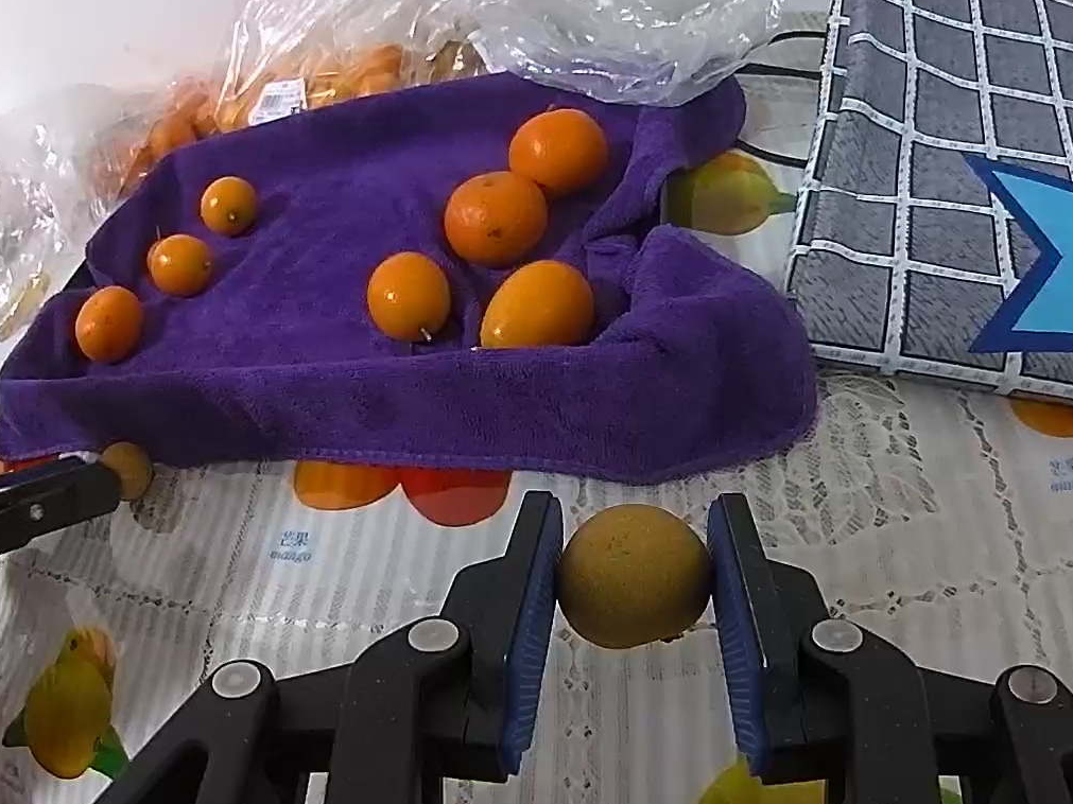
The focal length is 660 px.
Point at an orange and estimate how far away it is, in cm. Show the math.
Pixel: (495, 214)
Edge pixels: (473, 262), (516, 175)
Apparent size = sqrt((516 - 473)^2 + (262 - 175)^2) = 97 px
Real size: about 3.8 cm
Depth = focal length * real size / apparent size = 660 * 3.8 / 97 = 25.9 cm
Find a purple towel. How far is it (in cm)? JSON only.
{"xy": [695, 372], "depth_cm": 17.6}
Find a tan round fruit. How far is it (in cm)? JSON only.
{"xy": [123, 458], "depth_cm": 19.6}
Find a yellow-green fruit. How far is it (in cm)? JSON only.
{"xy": [630, 574], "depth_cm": 10.6}
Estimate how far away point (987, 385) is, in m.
0.184
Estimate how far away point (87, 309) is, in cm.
24.2
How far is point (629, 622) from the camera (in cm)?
10.6
